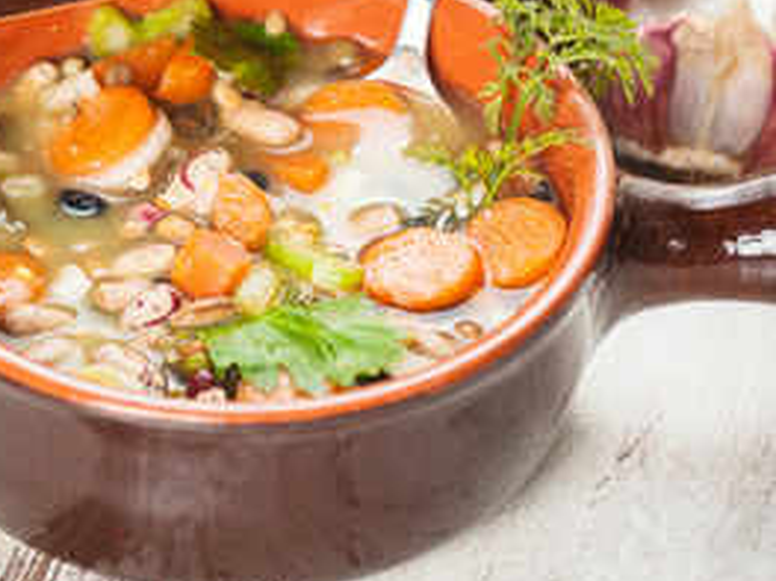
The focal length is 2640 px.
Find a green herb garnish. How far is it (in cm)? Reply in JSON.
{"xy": [535, 87], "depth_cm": 58.7}
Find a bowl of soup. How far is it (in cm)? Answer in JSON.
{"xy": [249, 278], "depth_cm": 56.6}
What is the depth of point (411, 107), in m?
0.613
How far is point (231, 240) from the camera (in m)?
0.574
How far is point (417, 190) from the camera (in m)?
0.592
